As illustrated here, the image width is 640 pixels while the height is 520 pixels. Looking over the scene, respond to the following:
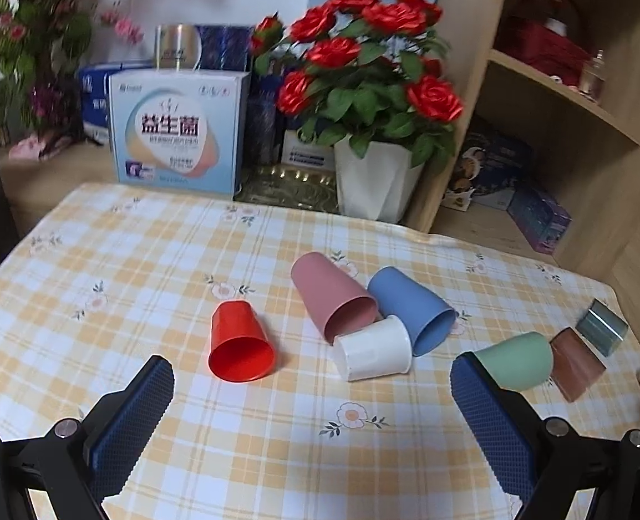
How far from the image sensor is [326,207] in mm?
676

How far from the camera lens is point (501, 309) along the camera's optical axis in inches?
19.27

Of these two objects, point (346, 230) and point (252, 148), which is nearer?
point (346, 230)

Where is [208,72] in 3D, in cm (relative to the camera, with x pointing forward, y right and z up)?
(53.7, -20.3, 34.5)

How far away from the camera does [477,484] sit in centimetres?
26.5

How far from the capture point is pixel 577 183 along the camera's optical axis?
0.639m

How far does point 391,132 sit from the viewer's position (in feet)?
1.423

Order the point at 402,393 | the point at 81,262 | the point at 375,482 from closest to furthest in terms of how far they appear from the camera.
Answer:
the point at 375,482 < the point at 402,393 < the point at 81,262

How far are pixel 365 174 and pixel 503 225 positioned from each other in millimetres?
475

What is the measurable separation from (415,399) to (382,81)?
15.89 inches

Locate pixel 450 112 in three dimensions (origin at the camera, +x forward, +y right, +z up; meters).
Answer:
(0.395, 0.172, 0.192)

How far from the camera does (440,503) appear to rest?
24.9 cm

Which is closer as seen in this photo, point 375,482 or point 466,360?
point 466,360

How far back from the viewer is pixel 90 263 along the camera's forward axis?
403mm

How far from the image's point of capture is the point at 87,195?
529 millimetres

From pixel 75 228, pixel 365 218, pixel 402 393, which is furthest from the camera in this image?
pixel 365 218

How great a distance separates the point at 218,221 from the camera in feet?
1.749

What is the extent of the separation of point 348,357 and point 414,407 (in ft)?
0.326

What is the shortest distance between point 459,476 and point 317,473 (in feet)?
0.478

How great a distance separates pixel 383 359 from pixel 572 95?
1.708ft

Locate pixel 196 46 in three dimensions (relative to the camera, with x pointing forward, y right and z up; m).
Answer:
(0.564, -0.248, 0.435)

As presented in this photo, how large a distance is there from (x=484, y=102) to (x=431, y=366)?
704 mm

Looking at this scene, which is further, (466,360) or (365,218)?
(365,218)
